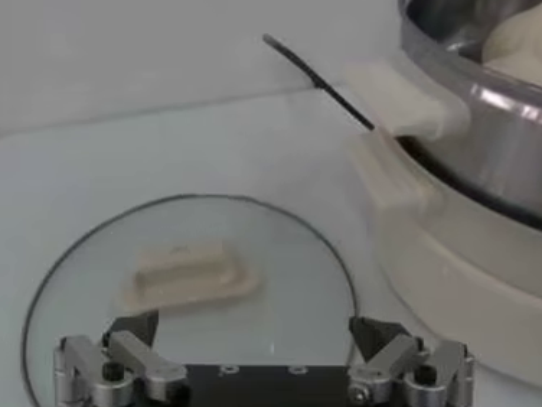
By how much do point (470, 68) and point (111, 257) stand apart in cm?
33.6

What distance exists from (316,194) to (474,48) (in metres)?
0.201

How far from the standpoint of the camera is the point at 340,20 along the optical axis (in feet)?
2.082

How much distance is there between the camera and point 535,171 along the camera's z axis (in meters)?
0.268

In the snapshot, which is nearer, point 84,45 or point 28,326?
point 28,326

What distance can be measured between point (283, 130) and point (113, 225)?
248 millimetres

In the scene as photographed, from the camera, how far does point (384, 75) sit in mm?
310

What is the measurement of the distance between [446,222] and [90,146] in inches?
16.95

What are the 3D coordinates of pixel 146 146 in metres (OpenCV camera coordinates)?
(-0.155, -0.070, 0.576)

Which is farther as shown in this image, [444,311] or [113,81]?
[113,81]

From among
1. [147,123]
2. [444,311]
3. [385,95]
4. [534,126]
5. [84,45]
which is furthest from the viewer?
[147,123]

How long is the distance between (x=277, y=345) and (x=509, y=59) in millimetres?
270

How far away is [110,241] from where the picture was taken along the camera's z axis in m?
0.456

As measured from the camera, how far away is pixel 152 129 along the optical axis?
604 millimetres

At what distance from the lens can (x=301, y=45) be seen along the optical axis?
640 millimetres

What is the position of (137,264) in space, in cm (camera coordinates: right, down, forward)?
(-11.1, 5.0, 38.3)

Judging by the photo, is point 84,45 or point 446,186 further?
point 84,45

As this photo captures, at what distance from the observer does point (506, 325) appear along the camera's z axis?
0.336 m

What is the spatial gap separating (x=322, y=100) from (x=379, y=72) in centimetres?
35.2

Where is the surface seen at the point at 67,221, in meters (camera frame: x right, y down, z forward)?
(-0.213, 0.019, 0.478)

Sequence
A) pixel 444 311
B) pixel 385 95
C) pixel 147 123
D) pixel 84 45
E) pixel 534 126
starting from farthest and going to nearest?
pixel 147 123
pixel 84 45
pixel 444 311
pixel 385 95
pixel 534 126

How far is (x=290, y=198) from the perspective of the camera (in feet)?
1.667

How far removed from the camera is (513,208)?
0.942 feet
